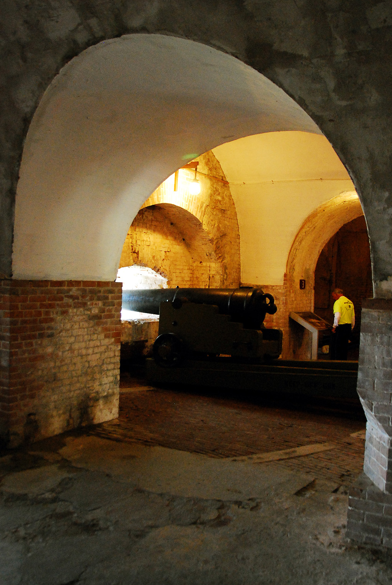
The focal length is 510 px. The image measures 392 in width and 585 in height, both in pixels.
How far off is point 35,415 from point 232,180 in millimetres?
6804

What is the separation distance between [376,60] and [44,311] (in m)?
3.79

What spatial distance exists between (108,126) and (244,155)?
5.50 meters

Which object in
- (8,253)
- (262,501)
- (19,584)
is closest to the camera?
(19,584)

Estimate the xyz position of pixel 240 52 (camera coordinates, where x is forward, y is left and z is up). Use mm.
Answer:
(3242, -287, 1534)

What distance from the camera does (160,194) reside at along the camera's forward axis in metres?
8.94

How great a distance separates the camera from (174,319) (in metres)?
7.87

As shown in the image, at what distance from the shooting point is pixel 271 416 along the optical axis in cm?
654

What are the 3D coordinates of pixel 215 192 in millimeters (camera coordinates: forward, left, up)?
(10227, -388, 1999)

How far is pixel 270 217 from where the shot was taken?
34.8 ft

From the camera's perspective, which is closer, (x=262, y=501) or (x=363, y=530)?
(x=363, y=530)

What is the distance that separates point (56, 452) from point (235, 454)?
1692mm

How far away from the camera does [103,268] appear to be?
5.90 meters

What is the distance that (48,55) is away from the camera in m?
3.95

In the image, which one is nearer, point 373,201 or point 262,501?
point 373,201

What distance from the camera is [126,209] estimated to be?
580 centimetres

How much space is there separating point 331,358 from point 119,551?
32.1ft

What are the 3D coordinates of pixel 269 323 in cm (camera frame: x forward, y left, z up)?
(1112, -160, -67)

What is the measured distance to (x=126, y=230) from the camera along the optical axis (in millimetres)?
6015

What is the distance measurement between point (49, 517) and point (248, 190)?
8.11 meters

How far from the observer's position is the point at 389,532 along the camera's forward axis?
123 inches

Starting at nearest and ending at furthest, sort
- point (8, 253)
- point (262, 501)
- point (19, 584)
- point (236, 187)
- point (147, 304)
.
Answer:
point (19, 584) < point (262, 501) < point (8, 253) < point (147, 304) < point (236, 187)
